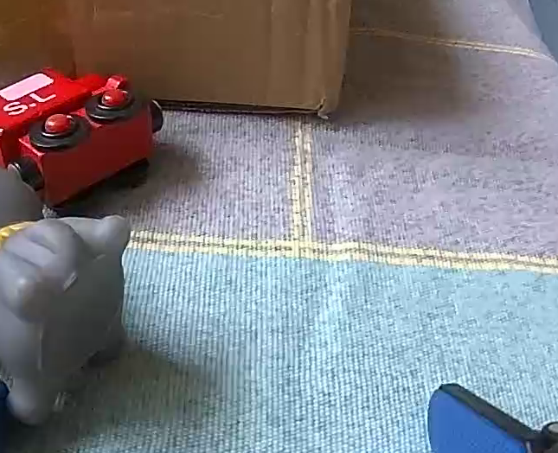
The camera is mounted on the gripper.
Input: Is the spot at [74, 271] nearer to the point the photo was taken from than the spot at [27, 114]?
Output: yes
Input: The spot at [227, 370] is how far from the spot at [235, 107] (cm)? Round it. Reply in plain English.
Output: The distance separating the spot at [235, 107] and the spot at [227, 370] is roughly 11 cm.
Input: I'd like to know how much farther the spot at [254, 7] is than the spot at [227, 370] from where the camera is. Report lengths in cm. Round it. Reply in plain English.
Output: Relative to the spot at [227, 370], the spot at [254, 7] is further back by 5 cm.
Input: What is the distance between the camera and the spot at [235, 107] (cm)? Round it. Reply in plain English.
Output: The spot at [235, 107] appears at a camera distance of 24 cm.
